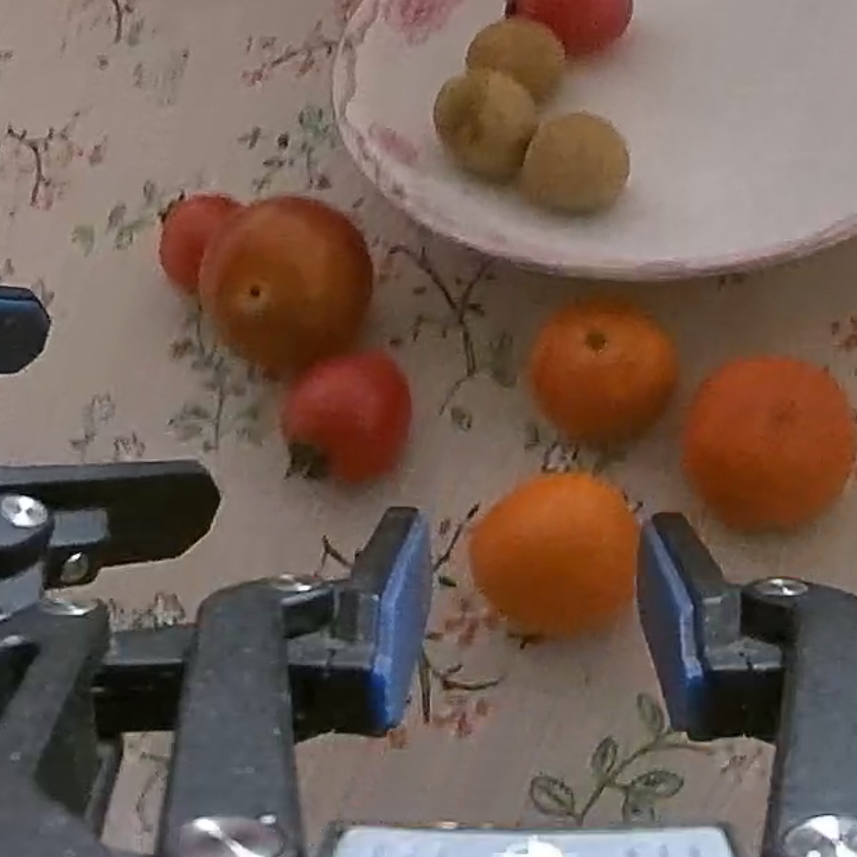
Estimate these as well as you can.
[INFO] object width the cherry tomato at [347, 419]: 0.029 metres.
[INFO] farther from lens, the cherry tomato at [347, 419] or the white plate: The white plate.
